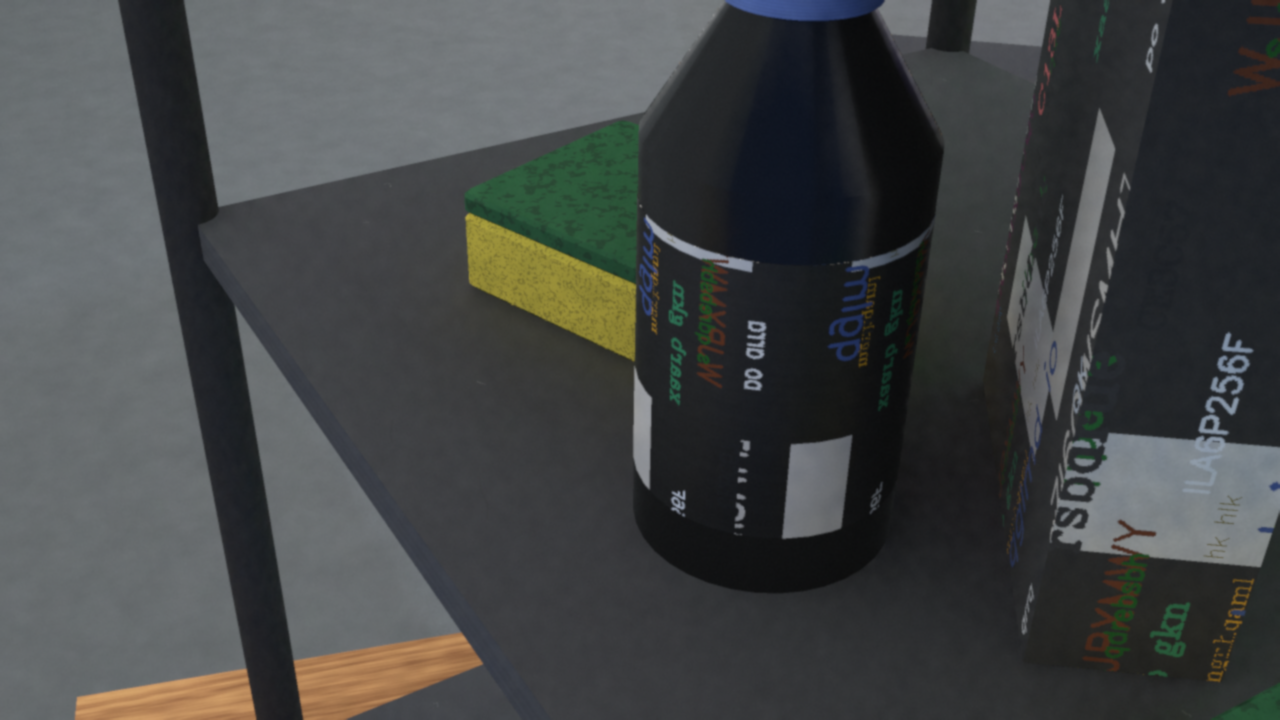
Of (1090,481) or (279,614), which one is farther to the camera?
(279,614)

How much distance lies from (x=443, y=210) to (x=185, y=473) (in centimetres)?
154.8

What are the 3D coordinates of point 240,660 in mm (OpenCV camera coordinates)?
(-453, 341, 1582)

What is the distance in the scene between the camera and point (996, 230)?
1.410 ft

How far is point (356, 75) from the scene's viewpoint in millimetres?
3076

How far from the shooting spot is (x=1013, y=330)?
317 mm

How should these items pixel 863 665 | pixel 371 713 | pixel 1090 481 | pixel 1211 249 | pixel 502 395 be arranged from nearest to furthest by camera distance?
pixel 1211 249
pixel 1090 481
pixel 863 665
pixel 502 395
pixel 371 713

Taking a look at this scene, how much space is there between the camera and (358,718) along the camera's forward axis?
1.877 feet

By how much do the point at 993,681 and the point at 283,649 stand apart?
0.329 m

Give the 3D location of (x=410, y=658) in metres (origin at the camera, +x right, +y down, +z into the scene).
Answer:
(-0.102, 0.132, 0.618)

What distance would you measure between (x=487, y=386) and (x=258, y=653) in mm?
222

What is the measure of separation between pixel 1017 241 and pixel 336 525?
155.6cm

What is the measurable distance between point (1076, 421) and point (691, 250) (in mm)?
74

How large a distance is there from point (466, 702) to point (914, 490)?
31.4 cm

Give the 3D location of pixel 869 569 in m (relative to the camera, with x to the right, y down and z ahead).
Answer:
(0.049, 0.045, 0.297)

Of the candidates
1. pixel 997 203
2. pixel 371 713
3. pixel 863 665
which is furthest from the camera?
pixel 371 713

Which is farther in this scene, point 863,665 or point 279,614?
point 279,614

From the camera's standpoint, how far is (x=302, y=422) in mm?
1972

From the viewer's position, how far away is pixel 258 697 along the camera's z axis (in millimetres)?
535

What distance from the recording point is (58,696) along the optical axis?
153.3cm

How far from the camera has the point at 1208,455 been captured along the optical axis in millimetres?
243

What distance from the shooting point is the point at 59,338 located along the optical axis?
2149 mm
